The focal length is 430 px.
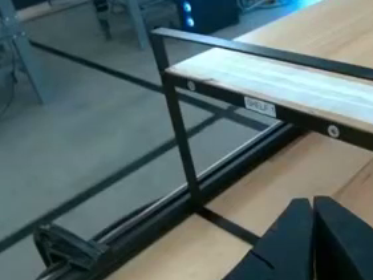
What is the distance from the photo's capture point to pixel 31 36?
4300 mm

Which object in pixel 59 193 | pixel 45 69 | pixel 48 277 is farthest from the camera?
pixel 45 69

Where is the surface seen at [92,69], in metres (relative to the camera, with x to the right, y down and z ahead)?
(-0.676, -0.523, 3.387)

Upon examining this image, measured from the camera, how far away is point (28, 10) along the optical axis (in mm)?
4275

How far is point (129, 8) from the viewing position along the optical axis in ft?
11.093

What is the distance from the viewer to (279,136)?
1.598 feet

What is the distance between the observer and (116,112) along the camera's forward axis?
266.9 centimetres

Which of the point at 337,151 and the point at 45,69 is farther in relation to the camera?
the point at 45,69

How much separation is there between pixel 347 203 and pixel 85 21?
4402 millimetres

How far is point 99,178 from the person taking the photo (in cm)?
209.3

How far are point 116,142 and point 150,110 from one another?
345 millimetres

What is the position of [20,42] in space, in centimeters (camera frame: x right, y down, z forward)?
(-98.0, -58.8, 283.7)

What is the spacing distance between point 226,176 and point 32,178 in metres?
1.943

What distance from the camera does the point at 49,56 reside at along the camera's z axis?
3.781 metres

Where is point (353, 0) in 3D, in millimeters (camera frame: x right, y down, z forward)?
(173, -146, 423)

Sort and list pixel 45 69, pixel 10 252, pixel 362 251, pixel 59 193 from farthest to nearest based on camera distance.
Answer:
pixel 45 69 > pixel 59 193 > pixel 10 252 > pixel 362 251

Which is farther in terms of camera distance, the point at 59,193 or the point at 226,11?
the point at 226,11

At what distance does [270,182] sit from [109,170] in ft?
5.749

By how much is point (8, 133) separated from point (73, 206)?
3.215 ft

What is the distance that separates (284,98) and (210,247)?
17.1 cm

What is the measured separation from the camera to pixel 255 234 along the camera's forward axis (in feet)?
1.250

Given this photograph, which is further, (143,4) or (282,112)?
(143,4)

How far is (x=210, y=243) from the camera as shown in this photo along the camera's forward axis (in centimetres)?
38.6
